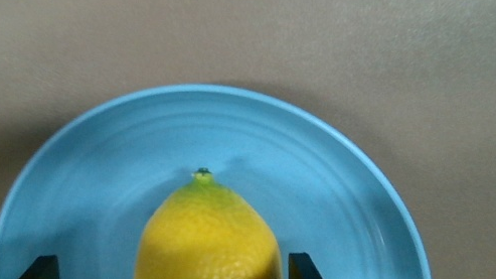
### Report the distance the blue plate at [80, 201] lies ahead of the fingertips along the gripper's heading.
Along the gripper's pointing direction, the blue plate at [80, 201] lies ahead of the fingertips by 0.028 m.

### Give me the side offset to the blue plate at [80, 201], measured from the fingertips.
The off-center distance of the blue plate at [80, 201] from the gripper centerline is 0.047 m to the left.

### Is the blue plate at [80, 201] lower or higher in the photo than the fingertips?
In the photo, the blue plate at [80, 201] appears higher than the fingertips.

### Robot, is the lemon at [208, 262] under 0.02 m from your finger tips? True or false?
false

